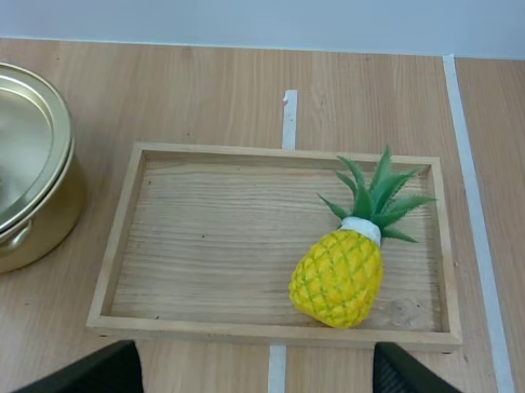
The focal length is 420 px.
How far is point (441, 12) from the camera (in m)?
0.400
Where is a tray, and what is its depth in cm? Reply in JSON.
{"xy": [216, 243], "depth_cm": 33.7}
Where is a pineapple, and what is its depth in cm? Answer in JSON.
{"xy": [339, 271], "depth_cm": 26.7}
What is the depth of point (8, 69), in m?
0.323
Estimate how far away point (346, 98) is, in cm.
41.5
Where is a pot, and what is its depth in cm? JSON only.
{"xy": [5, 167], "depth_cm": 28.7}
